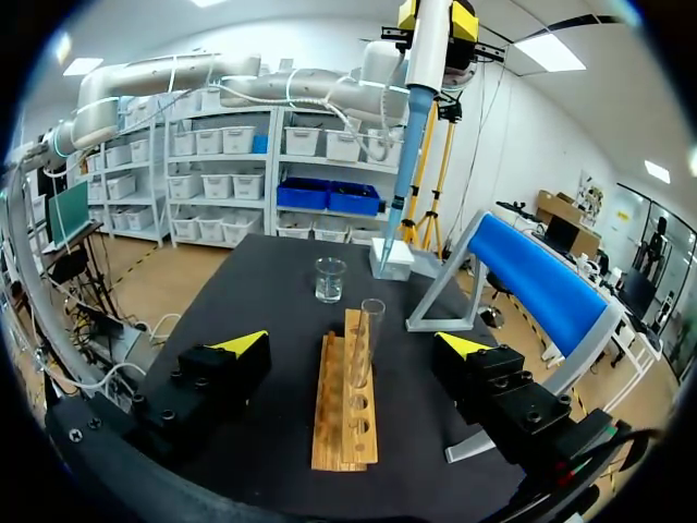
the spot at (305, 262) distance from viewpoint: 0.6 meters
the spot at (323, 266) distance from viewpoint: 0.5 meters
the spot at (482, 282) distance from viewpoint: 0.4 meters
